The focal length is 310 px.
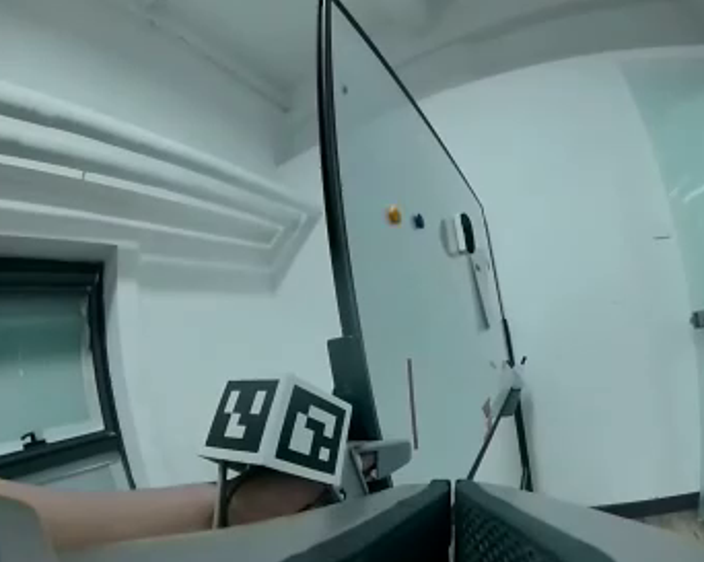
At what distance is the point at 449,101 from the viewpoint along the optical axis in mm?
1692

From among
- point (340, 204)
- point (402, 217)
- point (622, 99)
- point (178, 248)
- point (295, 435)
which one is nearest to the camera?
point (295, 435)

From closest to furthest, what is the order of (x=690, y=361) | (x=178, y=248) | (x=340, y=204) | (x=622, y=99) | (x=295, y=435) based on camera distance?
(x=295, y=435)
(x=340, y=204)
(x=690, y=361)
(x=622, y=99)
(x=178, y=248)

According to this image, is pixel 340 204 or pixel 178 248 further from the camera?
pixel 178 248

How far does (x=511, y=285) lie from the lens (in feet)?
4.538

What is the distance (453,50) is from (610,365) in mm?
2187

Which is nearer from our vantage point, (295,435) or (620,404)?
(295,435)

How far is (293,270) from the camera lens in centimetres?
228.1

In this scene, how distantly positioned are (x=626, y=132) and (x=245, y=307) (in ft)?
7.974

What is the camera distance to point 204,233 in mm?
1960

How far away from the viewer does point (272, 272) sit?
2388mm

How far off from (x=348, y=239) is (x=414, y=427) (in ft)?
0.832

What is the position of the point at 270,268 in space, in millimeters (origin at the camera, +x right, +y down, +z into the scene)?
(-597, -94, 2383)

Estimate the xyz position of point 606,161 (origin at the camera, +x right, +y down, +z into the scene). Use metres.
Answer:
(1.168, -0.639, 1.148)

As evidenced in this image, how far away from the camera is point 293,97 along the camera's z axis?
2.629m

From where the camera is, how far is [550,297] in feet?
4.137

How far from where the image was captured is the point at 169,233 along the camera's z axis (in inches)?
70.19

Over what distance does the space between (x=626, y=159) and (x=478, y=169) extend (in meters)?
0.764

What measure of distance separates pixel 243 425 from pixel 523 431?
4.844 feet

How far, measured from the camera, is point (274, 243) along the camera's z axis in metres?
2.411

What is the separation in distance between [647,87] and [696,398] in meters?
1.620

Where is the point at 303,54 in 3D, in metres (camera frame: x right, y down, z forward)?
(-0.475, -1.791, 2.347)

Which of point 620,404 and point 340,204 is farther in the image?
point 620,404
